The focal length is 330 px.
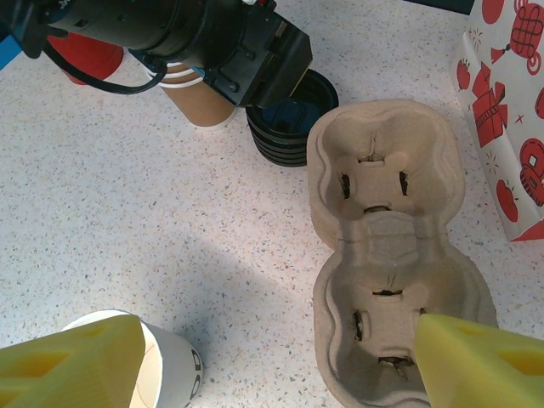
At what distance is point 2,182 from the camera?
428 millimetres

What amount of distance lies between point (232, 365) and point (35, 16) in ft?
0.912

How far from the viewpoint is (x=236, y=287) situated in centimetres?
32.3

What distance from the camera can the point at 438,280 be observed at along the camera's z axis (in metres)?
0.222

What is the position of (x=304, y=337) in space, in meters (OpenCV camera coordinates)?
(0.028, 0.115, 0.295)

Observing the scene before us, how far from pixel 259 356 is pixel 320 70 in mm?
337

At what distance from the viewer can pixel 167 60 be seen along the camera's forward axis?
0.198 meters

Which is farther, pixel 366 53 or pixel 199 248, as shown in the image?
pixel 366 53

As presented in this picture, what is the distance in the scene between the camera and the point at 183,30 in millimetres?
177

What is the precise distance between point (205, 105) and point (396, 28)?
0.889 feet

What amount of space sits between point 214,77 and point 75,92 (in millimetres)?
360

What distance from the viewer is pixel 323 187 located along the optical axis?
237mm

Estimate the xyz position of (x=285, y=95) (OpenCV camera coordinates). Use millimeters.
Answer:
(9, -89, 264)

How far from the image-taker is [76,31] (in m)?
0.144

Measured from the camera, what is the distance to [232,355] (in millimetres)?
298

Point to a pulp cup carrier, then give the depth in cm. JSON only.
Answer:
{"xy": [386, 247], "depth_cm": 21.4}

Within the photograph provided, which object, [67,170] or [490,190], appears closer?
[490,190]

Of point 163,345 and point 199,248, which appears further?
point 199,248
